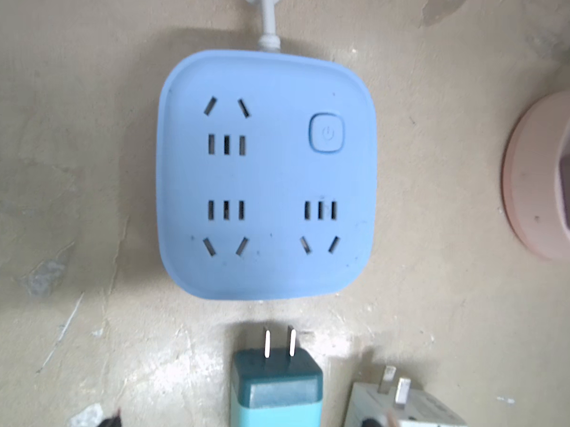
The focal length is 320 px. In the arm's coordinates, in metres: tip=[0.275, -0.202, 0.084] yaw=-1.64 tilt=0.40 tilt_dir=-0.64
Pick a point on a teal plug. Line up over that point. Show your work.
Teal plug: pixel (275, 419)
Going straight down, the gripper lands at: (215, 302)
Gap right in the image ≈ 0.024 m
Gap up in the image ≈ -0.046 m
Image right, in the arm's axes = (cos(yaw), sin(yaw)) = (cos(-1.64), sin(-1.64)) = (-0.069, -0.998)
Image up, in the arm's axes = (-sin(yaw), cos(yaw)) = (0.998, -0.069)
Move = gap right × image right + gap up × image up = 0.024 × (-0.069, -0.998) + (-0.046) × (0.998, -0.069) = (-0.048, -0.021) m
Goal = tip + move = (0.275, -0.202) + (-0.048, -0.021) = (0.227, -0.223) m
Length of the move = √((-0.048)² + (-0.021)²) = 0.052 m
Lined up before moving (within 0.02 m)? 0.052 ≥ 0.02, so no
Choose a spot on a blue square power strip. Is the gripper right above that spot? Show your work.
Blue square power strip: pixel (266, 174)
Going straight down, the gripper lands at: (215, 302)
Gap right in the image ≈ 0.017 m
Gap up in the image ≈ 0.060 m
Image right, in the arm's axes = (cos(yaw), sin(yaw)) = (cos(-1.64), sin(-1.64)) = (-0.069, -0.998)
Image up, in the arm's axes = (-sin(yaw), cos(yaw)) = (0.998, -0.069)
Move = gap right × image right + gap up × image up = 0.017 × (-0.069, -0.998) + 0.060 × (0.998, -0.069) = (0.059, -0.021) m
Goal = tip + move = (0.275, -0.202) + (0.059, -0.021) = (0.334, -0.223) m
Length of the move = √(0.059² + (-0.021)²) = 0.063 m
Lined up (within 0.02 m)? 0.063 ≥ 0.02, so no
